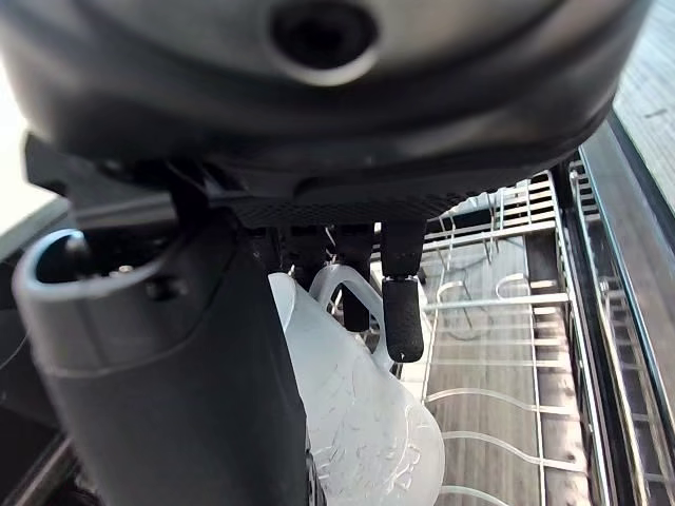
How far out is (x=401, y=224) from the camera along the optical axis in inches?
5.02

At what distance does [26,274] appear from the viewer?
0.161 ft

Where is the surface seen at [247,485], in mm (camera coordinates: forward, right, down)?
(69, -19, 48)

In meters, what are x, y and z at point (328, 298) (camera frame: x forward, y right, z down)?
(0.159, -0.004, 0.017)

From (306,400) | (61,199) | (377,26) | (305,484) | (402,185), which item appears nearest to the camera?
(377,26)

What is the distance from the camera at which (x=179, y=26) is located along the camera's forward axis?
3.8 cm

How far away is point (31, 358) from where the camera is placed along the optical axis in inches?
7.76

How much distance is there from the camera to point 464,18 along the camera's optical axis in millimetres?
39

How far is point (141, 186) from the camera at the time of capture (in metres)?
0.051

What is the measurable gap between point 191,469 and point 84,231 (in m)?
0.047

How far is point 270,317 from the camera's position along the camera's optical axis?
0.070 m

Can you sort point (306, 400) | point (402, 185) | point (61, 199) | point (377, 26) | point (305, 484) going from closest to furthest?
1. point (377, 26)
2. point (402, 185)
3. point (305, 484)
4. point (306, 400)
5. point (61, 199)

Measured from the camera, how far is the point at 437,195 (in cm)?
7.8

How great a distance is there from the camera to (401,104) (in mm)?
47

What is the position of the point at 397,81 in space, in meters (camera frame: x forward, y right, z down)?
(0.045, 0.009, -0.026)

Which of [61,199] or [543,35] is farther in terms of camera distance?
[61,199]

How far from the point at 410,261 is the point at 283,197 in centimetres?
9.4

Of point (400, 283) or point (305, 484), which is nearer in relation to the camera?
point (305, 484)

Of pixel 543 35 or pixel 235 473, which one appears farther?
pixel 235 473

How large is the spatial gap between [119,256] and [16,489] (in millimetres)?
266

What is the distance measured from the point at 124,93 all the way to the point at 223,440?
0.199 feet

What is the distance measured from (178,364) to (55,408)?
24.7cm

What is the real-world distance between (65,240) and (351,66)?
0.173 ft
